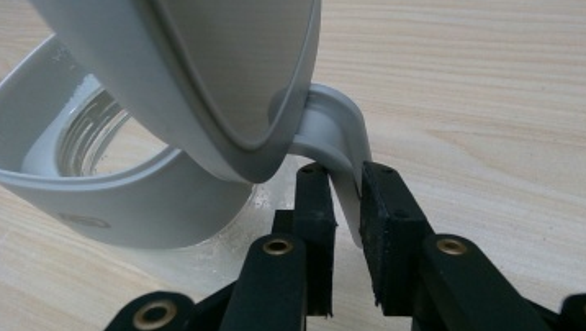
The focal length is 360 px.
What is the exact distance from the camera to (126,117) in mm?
147

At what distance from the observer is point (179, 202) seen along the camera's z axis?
93 mm

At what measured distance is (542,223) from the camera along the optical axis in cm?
15.7

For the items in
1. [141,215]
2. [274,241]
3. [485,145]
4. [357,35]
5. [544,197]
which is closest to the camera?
[274,241]

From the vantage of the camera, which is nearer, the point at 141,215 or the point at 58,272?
the point at 141,215

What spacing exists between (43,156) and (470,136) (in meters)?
0.193

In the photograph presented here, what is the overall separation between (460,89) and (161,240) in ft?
0.623

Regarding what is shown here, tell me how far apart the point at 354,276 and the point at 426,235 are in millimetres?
95

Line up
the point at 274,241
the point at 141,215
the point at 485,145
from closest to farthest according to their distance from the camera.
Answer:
the point at 274,241 → the point at 141,215 → the point at 485,145

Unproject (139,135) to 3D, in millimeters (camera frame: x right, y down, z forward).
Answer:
(-103, -20, 247)

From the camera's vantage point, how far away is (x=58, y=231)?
21.4cm

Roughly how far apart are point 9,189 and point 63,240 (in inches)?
5.26

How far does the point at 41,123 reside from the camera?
0.121m

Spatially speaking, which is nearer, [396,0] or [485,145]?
[485,145]

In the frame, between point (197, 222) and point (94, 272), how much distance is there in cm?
12.6

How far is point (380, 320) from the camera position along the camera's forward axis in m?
0.149

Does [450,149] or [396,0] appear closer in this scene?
[450,149]

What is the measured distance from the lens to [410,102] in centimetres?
21.5

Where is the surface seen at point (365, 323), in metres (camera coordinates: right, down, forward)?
(0.031, 0.068, 0.150)

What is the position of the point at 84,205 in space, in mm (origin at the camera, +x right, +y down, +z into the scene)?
(-52, 10, 91)

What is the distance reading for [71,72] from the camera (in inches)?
5.10

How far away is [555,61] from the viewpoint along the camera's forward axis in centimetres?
20.9

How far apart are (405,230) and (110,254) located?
177 millimetres
